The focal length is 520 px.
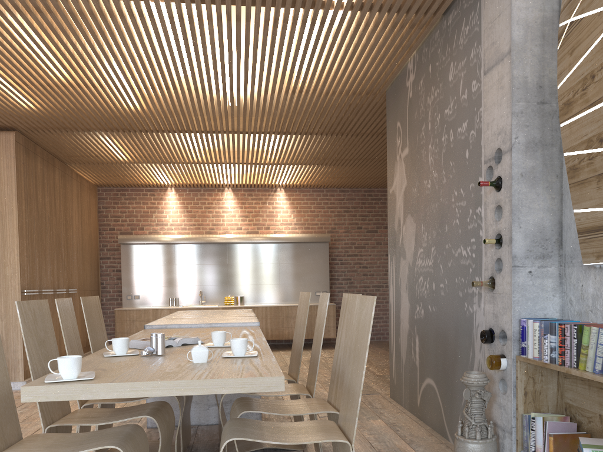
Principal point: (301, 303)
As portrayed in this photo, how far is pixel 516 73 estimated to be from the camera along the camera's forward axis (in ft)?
9.85

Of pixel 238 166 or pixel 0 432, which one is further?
pixel 238 166

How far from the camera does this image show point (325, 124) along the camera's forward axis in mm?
6510

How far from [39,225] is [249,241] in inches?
154

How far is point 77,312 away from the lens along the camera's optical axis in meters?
8.70

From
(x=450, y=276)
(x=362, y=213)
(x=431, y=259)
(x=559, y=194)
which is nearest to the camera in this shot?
(x=559, y=194)

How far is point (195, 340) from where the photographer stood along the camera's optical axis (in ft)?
10.7

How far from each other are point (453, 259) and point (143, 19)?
9.65 ft

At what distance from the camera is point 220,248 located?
1020 centimetres

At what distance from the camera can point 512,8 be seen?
2.98 metres

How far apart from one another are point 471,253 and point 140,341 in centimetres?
227

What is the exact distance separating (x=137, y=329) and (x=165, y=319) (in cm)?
446

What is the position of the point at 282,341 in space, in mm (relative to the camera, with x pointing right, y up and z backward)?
(-389, -783, -10840)

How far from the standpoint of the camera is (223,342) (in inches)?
123

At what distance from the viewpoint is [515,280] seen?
304 cm

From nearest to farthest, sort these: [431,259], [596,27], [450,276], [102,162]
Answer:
1. [596,27]
2. [450,276]
3. [431,259]
4. [102,162]

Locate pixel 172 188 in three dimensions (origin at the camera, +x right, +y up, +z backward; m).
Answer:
(-2.62, 2.33, -10.46)

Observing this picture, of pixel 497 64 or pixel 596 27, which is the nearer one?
pixel 596 27

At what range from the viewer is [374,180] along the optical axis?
398 inches

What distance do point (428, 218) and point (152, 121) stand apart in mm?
3841

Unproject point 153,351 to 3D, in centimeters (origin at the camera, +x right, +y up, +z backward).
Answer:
(-79, -25, -274)

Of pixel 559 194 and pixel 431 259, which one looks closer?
pixel 559 194

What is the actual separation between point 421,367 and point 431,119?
211 centimetres
